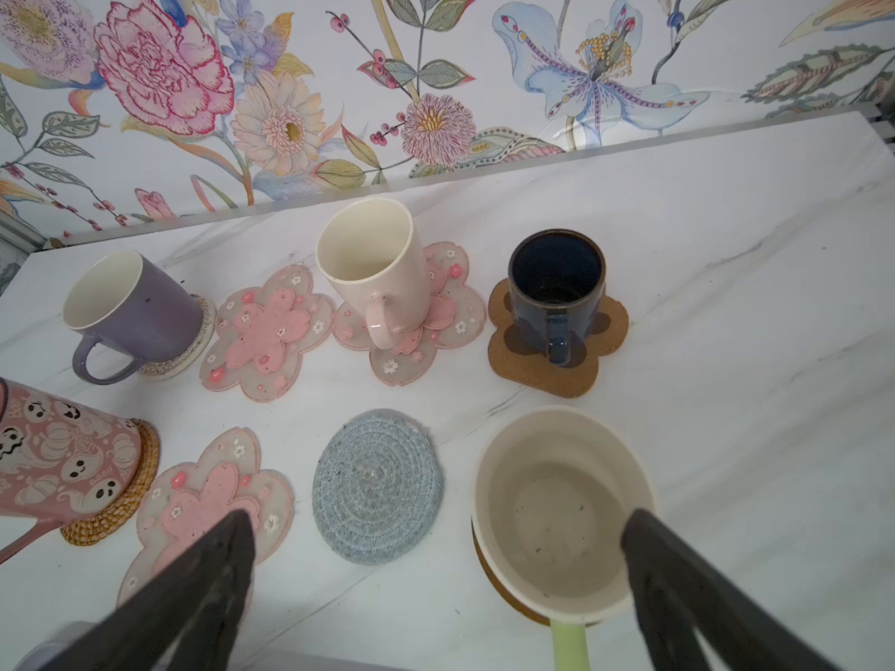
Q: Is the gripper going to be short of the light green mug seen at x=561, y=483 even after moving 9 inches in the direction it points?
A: No.
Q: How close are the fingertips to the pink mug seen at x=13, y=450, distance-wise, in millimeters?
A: About 350 millimeters.
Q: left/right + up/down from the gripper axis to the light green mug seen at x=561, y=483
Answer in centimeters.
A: The in-plane displacement from the gripper axis to the light green mug seen at x=561, y=483 amounts to 9.0 centimeters to the right and 12.3 centimeters down.
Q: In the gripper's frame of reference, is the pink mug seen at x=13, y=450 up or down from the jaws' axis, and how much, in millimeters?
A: The up/down move of the end effector in its own frame that lines it up with the pink mug seen at x=13, y=450 is 115 millimeters down.
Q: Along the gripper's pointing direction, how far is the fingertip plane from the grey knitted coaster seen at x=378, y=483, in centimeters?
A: The grey knitted coaster seen at x=378, y=483 is 14.9 centimeters ahead.
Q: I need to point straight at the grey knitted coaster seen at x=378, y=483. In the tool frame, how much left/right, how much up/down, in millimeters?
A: The alignment correction needed for the grey knitted coaster seen at x=378, y=483 in the gripper's own frame is 41 millimeters to the left and 157 millimeters down.
